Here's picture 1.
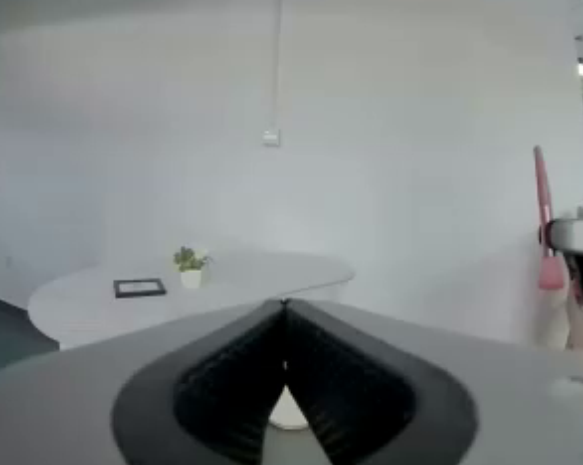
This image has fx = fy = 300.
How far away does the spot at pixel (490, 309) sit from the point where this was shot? 1.64 metres
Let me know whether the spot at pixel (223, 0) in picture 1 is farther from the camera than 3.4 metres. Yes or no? No
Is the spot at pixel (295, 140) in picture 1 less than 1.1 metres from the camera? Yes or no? No
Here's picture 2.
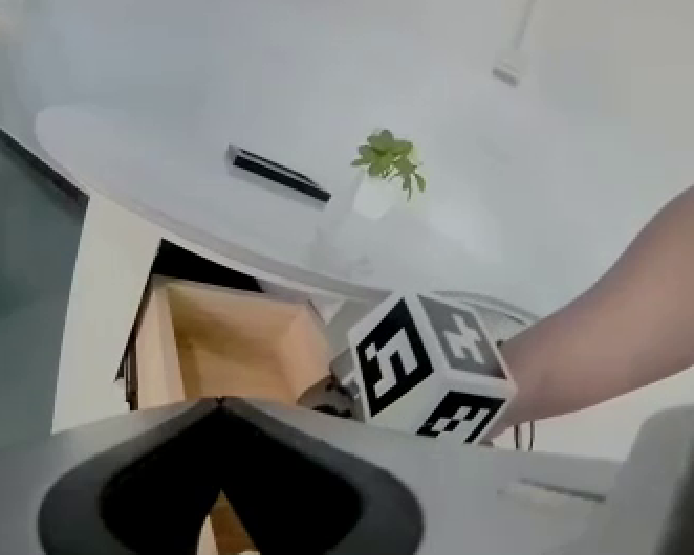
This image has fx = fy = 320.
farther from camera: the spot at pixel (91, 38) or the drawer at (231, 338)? The spot at pixel (91, 38)
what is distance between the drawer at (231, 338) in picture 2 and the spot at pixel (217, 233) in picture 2 0.25 metres
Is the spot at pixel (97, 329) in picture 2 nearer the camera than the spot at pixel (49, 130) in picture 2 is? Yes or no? No
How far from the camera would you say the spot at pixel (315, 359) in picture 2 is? 0.42 metres
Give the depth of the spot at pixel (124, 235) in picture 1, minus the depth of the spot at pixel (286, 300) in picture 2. 1.21 metres
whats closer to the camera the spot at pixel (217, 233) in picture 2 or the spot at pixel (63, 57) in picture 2 The spot at pixel (217, 233) in picture 2
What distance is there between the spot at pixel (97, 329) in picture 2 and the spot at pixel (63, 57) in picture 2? 2.10 metres
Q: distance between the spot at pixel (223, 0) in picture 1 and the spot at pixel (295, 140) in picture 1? 0.95 metres
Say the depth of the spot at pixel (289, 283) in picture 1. 1.14 metres
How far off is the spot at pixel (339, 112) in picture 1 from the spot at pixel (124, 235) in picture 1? 1.39 metres
